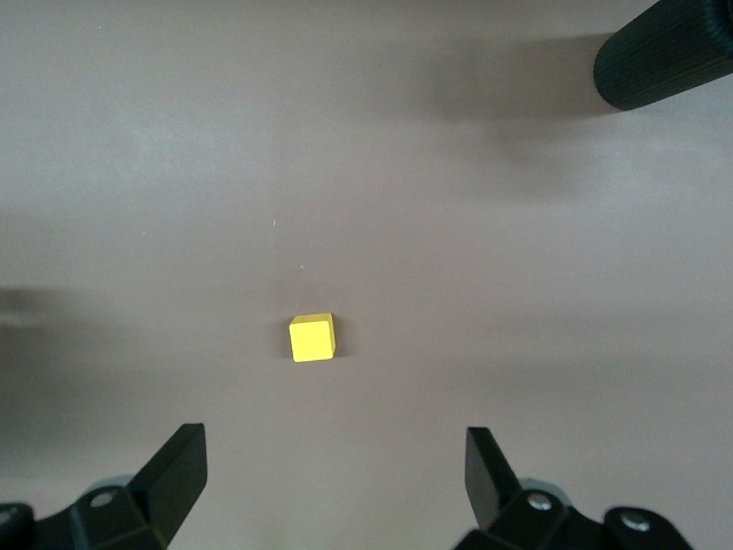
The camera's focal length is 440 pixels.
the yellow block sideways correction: left by 6cm
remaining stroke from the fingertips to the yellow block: 38cm
